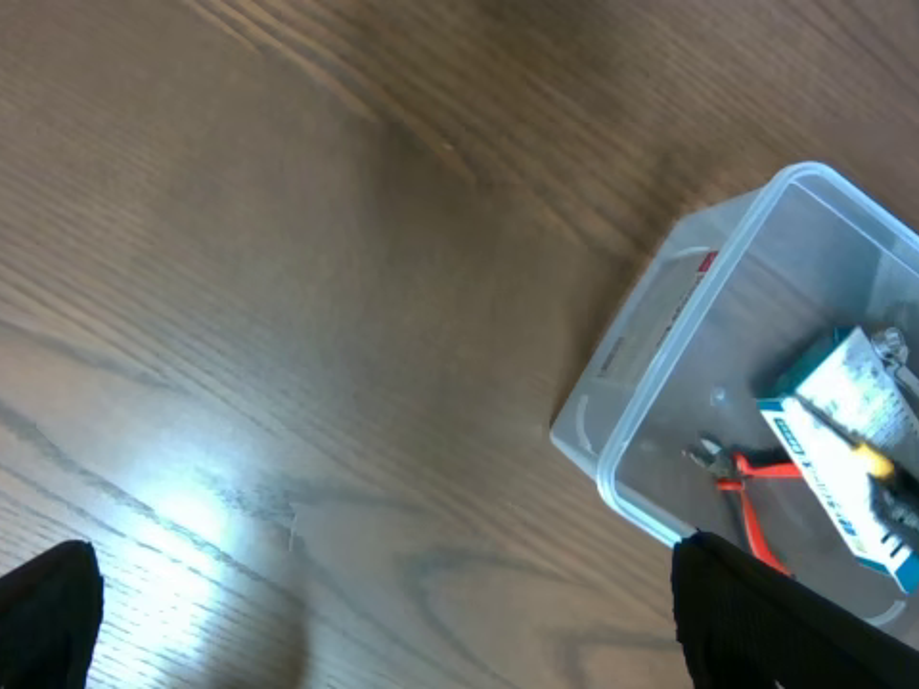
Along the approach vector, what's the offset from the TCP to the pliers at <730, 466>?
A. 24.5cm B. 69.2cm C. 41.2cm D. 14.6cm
A

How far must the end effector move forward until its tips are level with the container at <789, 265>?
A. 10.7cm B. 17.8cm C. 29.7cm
C

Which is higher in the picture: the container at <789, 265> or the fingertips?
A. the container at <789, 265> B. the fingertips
A

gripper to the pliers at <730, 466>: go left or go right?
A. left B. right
B

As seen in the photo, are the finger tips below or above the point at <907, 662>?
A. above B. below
A

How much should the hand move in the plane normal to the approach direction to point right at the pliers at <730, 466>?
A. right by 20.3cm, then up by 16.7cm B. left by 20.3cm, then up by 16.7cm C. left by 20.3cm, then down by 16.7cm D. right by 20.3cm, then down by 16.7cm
D

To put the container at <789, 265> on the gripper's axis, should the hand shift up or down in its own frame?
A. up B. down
B

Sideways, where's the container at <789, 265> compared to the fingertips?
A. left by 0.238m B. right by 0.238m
B

